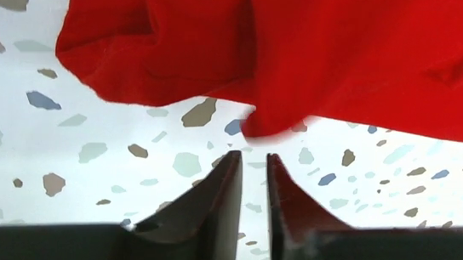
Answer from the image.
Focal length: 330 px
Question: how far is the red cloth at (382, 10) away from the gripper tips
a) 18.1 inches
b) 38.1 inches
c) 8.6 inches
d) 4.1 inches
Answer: d

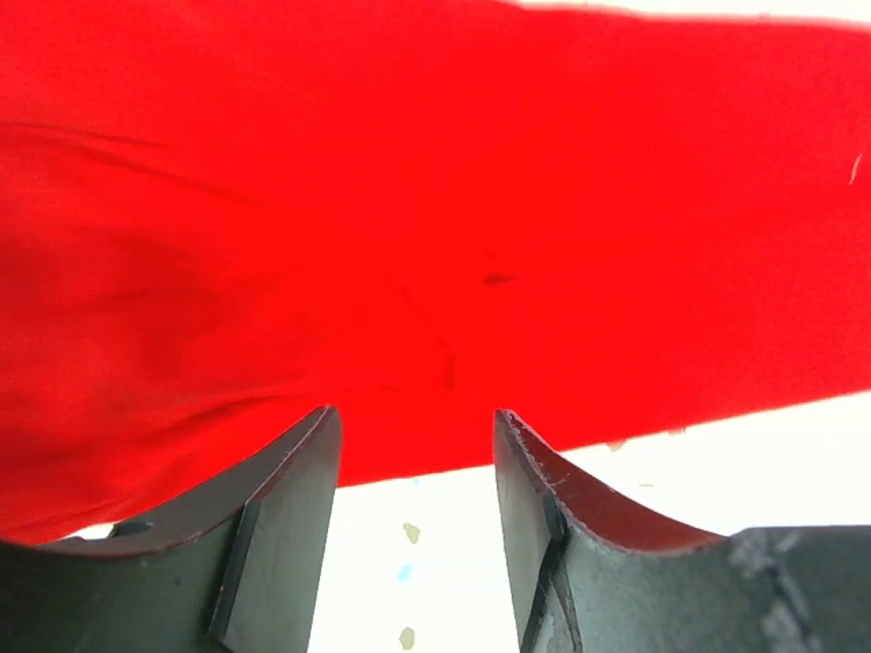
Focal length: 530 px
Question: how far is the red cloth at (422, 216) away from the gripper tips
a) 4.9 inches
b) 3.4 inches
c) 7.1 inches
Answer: a

